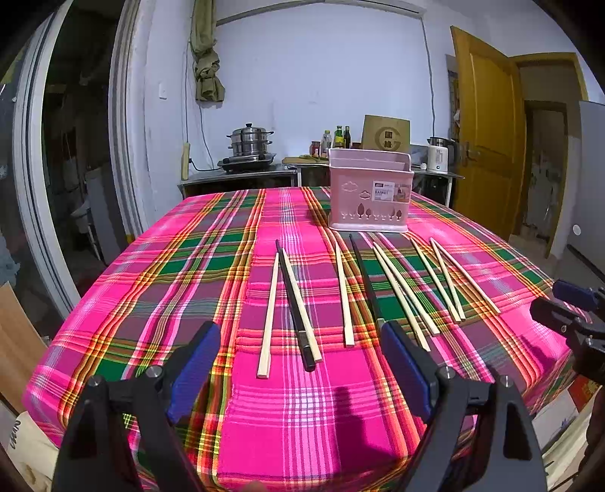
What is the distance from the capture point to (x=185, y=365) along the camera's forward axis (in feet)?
0.238

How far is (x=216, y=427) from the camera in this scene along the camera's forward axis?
4.56 inches

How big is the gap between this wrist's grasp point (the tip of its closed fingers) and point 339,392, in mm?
65

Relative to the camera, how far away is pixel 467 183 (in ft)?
4.213

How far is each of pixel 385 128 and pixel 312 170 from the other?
1.973 ft

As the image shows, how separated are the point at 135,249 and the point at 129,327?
0.229 m

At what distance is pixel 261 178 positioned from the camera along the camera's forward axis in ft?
4.434

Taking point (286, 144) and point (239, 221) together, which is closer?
point (239, 221)

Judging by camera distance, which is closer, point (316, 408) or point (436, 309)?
point (316, 408)

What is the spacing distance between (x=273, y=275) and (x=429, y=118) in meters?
1.961

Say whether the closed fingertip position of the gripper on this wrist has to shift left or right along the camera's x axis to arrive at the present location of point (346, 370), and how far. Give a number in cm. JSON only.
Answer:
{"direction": "right", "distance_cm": 3.6}

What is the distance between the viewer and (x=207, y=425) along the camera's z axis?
0.380 ft

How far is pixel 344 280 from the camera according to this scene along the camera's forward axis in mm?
263

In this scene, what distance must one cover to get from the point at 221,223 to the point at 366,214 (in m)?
0.282

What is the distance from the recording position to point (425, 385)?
62mm

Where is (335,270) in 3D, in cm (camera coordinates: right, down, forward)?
(4.4, 1.3, 28.5)

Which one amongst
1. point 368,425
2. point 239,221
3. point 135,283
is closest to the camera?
point 368,425

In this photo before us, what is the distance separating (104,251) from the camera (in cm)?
145.0

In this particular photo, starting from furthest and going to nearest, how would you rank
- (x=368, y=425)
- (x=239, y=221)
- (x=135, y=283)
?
(x=239, y=221)
(x=135, y=283)
(x=368, y=425)

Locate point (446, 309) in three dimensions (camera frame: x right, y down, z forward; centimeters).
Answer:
(15.6, 5.3, 20.7)

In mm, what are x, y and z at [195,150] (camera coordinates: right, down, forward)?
(-715, -759, 1366)

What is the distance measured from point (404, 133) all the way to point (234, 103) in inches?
48.94

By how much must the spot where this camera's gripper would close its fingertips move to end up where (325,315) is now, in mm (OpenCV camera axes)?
(25, 18, 84)

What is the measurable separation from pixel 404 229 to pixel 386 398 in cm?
32.1

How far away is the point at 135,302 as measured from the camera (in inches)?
8.95

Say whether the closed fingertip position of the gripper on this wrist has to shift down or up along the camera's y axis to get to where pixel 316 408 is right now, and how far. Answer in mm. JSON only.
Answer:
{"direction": "down", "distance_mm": 64}

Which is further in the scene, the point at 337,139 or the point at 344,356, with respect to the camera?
the point at 337,139
